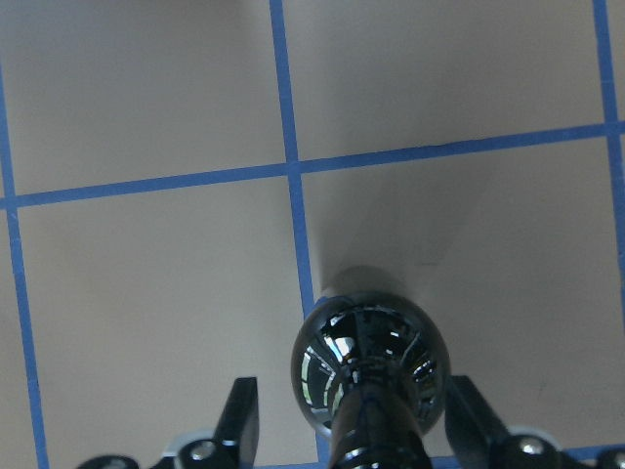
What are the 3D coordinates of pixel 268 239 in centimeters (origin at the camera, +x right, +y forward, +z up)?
(-3.8, 35.7, -0.5)

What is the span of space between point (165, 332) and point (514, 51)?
34.8 cm

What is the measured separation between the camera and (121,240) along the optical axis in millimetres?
367

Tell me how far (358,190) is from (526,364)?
0.607 ft

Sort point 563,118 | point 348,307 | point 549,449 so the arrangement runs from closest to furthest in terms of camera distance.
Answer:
1. point 549,449
2. point 348,307
3. point 563,118

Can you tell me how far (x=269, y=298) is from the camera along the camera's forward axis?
35.8cm

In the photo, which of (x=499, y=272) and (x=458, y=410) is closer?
(x=458, y=410)

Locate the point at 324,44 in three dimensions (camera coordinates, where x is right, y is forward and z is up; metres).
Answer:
(0.006, 0.349, 0.146)

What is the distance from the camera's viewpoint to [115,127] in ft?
1.20

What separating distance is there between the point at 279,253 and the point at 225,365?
3.97 inches

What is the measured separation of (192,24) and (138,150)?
4.29 inches

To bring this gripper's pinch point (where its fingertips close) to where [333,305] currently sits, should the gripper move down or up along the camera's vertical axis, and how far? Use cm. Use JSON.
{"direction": "up", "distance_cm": 2.6}

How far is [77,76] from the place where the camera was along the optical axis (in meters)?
0.37

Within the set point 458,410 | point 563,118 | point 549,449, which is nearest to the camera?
point 549,449

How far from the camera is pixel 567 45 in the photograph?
0.34 m

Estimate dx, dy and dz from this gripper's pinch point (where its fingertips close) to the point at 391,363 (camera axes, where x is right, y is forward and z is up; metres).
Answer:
(0.018, 0.021, 0.006)

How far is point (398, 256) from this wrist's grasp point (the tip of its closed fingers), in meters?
0.20

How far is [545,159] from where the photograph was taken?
339mm

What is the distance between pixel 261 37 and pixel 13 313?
30.5cm

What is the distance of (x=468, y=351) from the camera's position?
34.7 cm

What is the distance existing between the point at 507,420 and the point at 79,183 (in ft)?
1.27

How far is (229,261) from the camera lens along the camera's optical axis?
0.36 m

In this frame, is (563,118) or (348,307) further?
(563,118)

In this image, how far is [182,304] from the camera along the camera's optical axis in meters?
0.36

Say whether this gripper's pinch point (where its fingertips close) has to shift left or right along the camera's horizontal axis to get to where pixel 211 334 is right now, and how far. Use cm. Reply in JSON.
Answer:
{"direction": "left", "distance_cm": 9.6}

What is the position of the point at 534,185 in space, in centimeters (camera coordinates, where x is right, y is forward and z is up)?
(16.4, 34.0, 3.7)

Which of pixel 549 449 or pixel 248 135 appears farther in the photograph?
pixel 248 135
